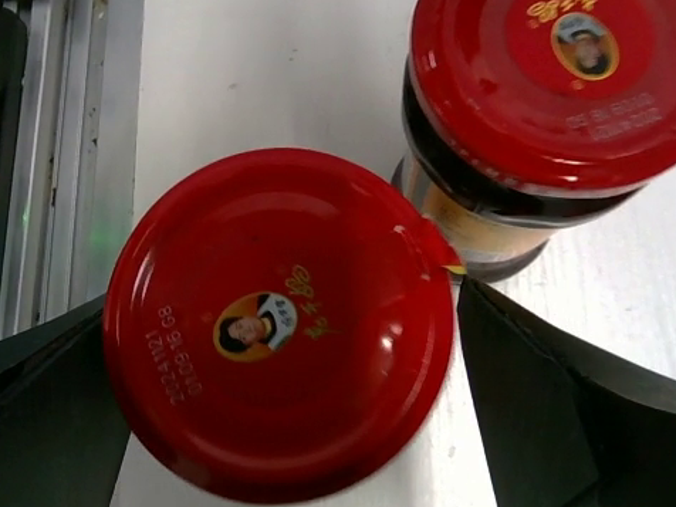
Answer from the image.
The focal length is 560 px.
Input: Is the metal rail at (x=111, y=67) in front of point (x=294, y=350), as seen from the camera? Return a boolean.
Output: False
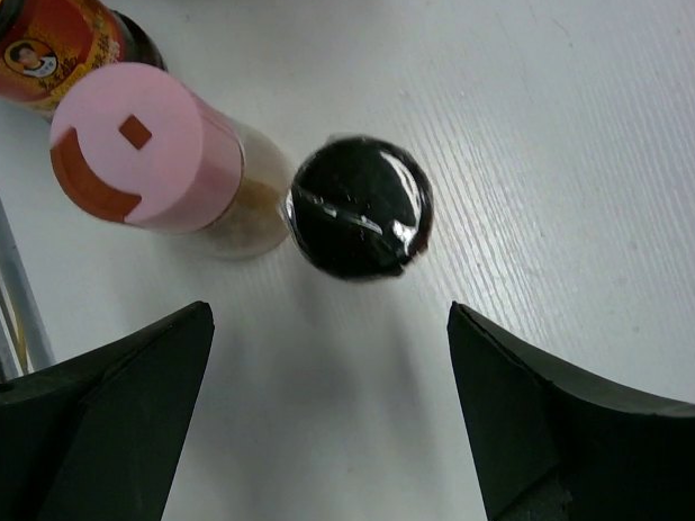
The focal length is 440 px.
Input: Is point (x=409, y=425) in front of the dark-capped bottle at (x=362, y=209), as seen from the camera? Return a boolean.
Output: False
